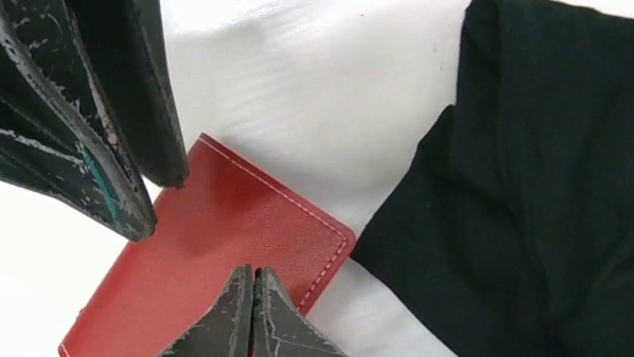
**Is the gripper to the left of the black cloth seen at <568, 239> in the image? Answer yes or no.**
yes

